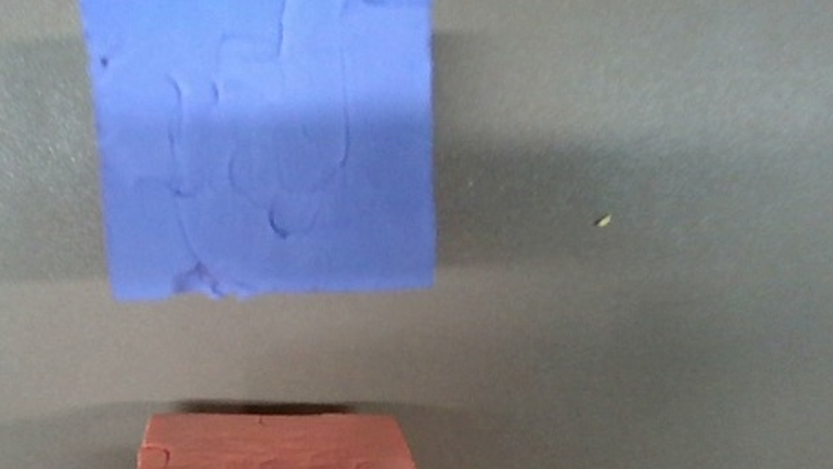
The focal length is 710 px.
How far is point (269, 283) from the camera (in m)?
0.13
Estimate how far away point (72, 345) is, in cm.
19.0
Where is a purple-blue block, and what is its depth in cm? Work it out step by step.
Pixel: (262, 86)
Opposite edges: (97, 132), (430, 122)
Apparent size = sqrt((430 - 97)^2 + (132 - 122)^2) = 333 px
True size: about 5.9 cm
Depth = focal length * true size / apparent size = 710 * 5.9 / 333 = 12.6 cm
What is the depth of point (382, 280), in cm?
13.3
